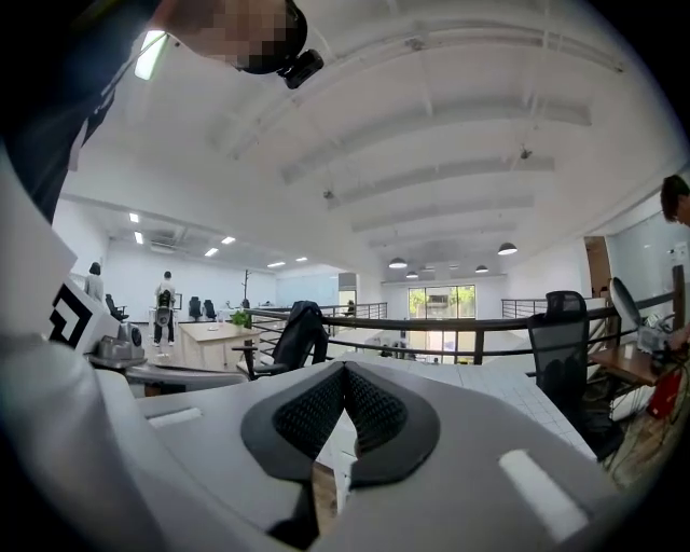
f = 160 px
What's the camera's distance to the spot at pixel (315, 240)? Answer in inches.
148.5 inches.
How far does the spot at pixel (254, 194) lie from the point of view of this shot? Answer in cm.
244.5 centimeters.
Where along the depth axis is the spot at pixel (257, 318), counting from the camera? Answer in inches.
92.9 inches.
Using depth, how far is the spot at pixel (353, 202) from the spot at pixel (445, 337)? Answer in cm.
606.5 centimeters.
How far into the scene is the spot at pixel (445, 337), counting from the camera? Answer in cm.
574.7 centimeters.
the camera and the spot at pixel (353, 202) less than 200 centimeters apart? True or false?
False.
